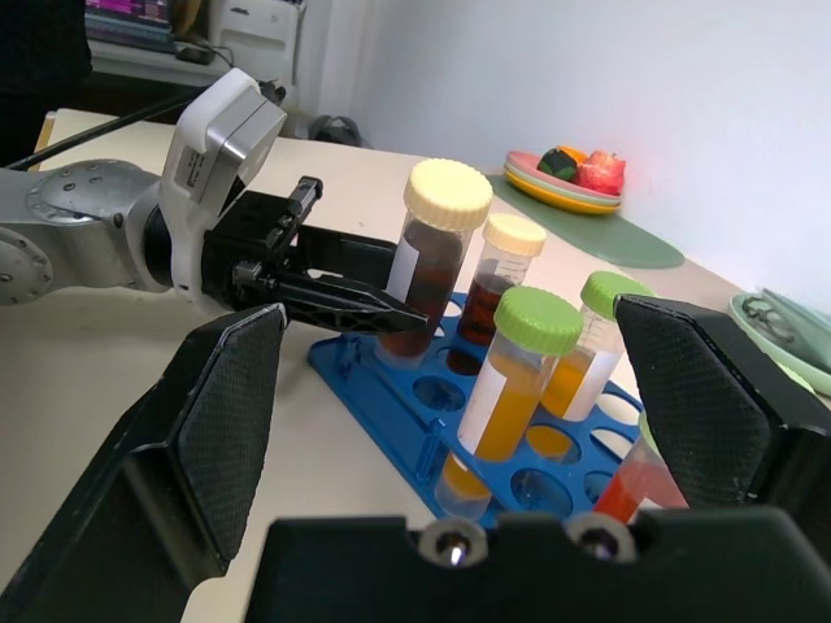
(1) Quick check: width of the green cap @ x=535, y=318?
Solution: About 3.3 centimeters
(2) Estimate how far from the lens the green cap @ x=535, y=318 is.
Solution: About 19.8 centimeters
